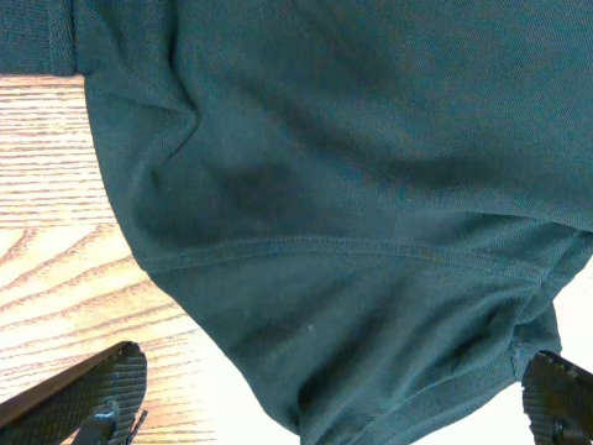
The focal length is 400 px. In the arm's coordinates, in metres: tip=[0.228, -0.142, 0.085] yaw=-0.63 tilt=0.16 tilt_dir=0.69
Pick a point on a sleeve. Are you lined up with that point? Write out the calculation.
Sleeve: pixel (349, 247)
Where the gripper would land: (328, 237)
Gap right in the picture ~ 0.010 m
Gap up in the picture ~ -0.005 m
Picture right, in the arm's axes = (cos(yaw), sin(yaw)) = (cos(-0.63), sin(-0.63)) = (0.808, -0.589)
Picture up, in the arm's axes = (-sin(yaw), cos(yaw)) = (0.589, 0.808)
Move = gap right * picture right + gap up * picture up = 0.010 * (0.808, -0.589) + (-0.005) * (0.589, 0.808) = (0.005, -0.010) m
Target = tip + move = (0.228, -0.142) + (0.005, -0.010) = (0.233, -0.152) m
Distance to move = sqrt(0.005**2 + (-0.010)**2) = 0.011 m
Lined up (within 0.02 m)? 0.011 < 0.02, so yes
